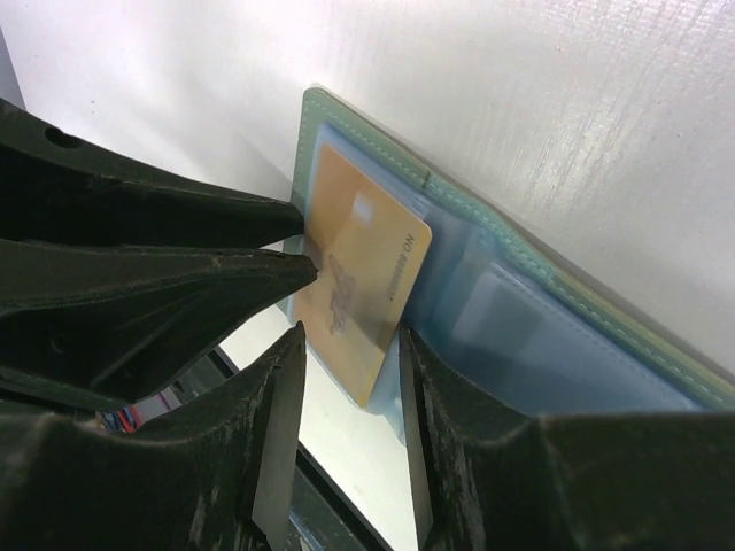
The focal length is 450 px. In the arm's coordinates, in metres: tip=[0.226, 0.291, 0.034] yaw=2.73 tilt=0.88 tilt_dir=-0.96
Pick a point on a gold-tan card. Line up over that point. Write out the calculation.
Gold-tan card: at (365, 243)
Going straight down, the gripper lands at: (373, 326)
Error right in the image: about -0.005 m
Error up in the image: about 0.028 m
Image right, in the arm's axes = (cos(yaw), sin(yaw)) = (cos(2.73), sin(2.73)) = (-0.916, 0.400)
Image up, in the arm's axes = (-sin(yaw), cos(yaw)) = (-0.400, -0.916)
Move = error right * image right + error up * image up = -0.005 * (-0.916, 0.400) + 0.028 * (-0.400, -0.916) = (-0.007, -0.028) m
Target = tip + move = (0.226, 0.291) + (-0.007, -0.028) = (0.219, 0.263) m
Distance to move = sqrt((-0.007)^2 + (-0.028)^2) = 0.029 m
Lined up before moving (within 0.02 m)? 0.029 >= 0.02, so no
